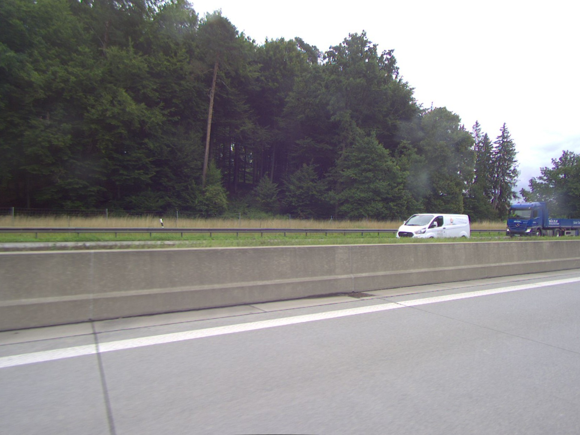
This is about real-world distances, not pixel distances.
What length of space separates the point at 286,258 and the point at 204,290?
174cm

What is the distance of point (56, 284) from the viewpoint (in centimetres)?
493

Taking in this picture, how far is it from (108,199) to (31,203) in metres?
9.42

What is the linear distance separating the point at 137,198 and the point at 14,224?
2551 centimetres

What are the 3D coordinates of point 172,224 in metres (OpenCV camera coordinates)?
(-8.99, 0.55, 27.02)

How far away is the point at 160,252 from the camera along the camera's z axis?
5.71 metres

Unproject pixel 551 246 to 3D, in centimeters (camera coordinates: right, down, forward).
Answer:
(907, 97, 1271)

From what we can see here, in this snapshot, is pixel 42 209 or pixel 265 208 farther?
pixel 265 208

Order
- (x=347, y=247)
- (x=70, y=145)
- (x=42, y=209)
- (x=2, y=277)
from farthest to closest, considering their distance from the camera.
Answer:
(x=42, y=209) > (x=70, y=145) > (x=347, y=247) > (x=2, y=277)

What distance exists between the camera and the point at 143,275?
18.3 ft

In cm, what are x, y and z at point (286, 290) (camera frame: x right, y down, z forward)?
(-7, 135, 687)

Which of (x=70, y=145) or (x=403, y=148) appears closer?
(x=70, y=145)

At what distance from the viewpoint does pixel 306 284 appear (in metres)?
7.16

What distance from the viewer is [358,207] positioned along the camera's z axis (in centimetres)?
5010

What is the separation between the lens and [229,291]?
6.19 m

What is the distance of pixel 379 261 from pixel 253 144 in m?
50.9

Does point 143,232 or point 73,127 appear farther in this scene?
point 73,127

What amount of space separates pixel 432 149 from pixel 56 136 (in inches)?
2136

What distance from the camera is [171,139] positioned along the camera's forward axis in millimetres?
45026

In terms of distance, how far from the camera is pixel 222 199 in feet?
158

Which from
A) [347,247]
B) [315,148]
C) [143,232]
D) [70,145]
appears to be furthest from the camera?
[315,148]

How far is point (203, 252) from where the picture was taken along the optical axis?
20.0 feet

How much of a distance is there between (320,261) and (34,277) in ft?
16.0
